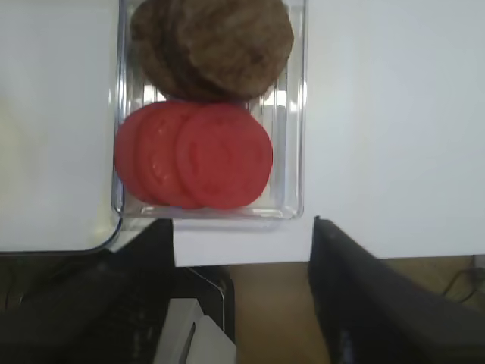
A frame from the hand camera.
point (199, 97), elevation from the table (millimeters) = 33
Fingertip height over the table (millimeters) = 187
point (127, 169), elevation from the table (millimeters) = 52
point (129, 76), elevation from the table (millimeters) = 25
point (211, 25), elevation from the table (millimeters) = 51
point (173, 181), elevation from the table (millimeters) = 44
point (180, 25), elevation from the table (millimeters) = 57
